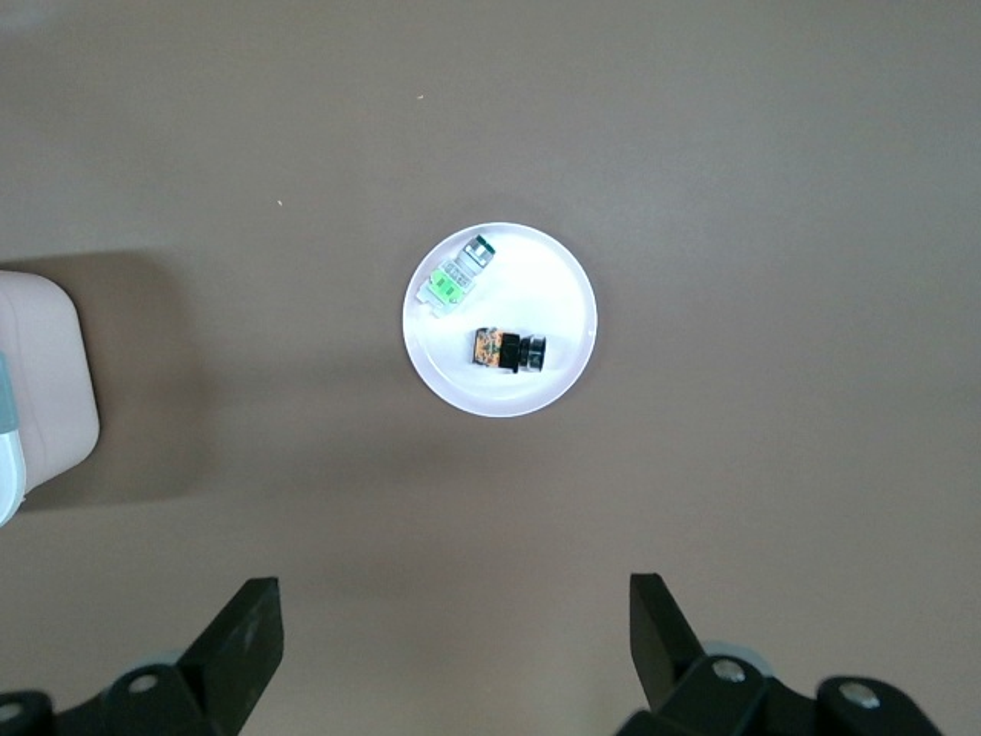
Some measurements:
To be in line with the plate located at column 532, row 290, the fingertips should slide 0.05 m right.
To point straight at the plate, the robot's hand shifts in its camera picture up.
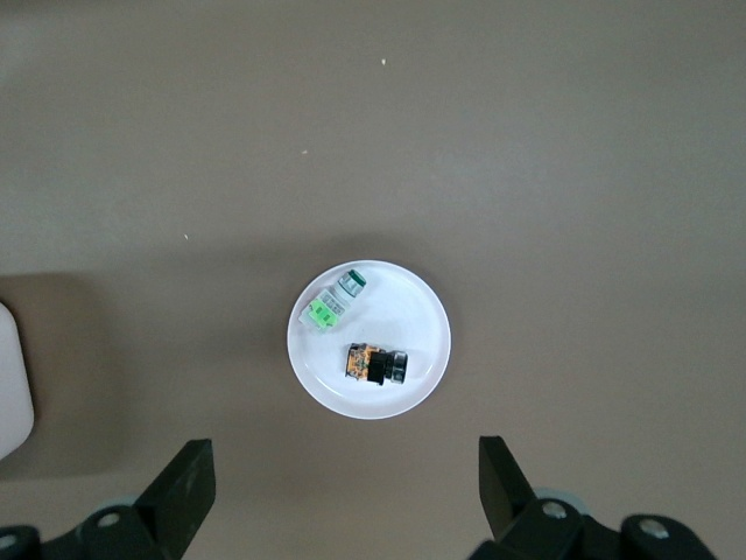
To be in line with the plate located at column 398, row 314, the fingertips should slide 0.04 m right.
